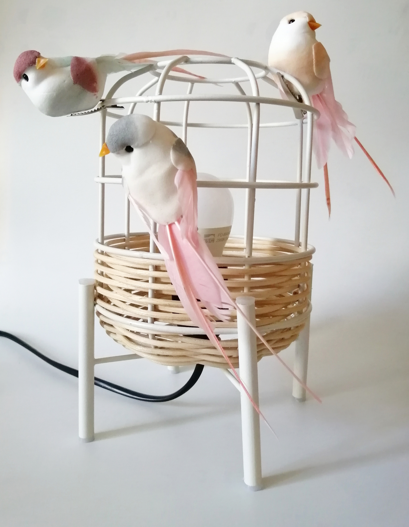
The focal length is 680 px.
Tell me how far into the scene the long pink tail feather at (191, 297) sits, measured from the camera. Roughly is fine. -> 461 mm
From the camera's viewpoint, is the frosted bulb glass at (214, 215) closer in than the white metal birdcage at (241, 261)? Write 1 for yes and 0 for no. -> 0
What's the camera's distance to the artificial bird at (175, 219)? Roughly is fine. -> 461 mm
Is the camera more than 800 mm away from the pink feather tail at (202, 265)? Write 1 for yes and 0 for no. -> 0
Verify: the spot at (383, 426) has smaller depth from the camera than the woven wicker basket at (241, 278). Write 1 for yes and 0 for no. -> 0
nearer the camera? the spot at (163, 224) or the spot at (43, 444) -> the spot at (163, 224)
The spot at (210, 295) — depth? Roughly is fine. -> 468 mm
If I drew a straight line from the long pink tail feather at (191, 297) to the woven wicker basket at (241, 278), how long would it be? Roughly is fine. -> 59 mm
